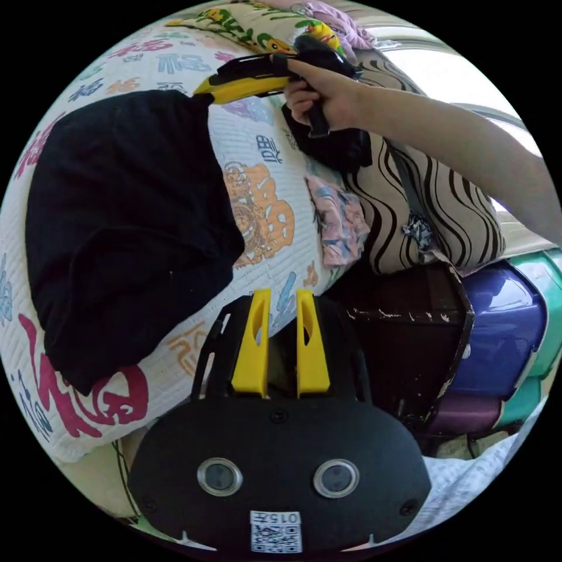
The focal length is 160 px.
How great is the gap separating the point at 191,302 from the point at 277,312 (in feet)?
0.575

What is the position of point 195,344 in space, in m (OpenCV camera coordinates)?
(-0.123, 0.081, 0.204)

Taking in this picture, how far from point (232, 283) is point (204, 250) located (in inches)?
2.62

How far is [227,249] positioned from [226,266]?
28mm

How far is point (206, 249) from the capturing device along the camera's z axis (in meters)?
0.211

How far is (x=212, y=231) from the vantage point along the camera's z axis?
22.1 centimetres

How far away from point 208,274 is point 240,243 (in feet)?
0.250

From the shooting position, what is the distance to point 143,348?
0.479 feet

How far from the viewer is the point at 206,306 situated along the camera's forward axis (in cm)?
21.6

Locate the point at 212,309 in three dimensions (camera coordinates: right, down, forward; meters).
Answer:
(-0.102, 0.033, 0.223)

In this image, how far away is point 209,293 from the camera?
0.217 meters

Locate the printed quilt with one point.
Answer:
[257,175]

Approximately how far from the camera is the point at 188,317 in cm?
19.5

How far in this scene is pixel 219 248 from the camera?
22.8 centimetres

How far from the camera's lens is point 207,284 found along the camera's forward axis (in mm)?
213

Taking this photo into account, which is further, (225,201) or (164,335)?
(225,201)
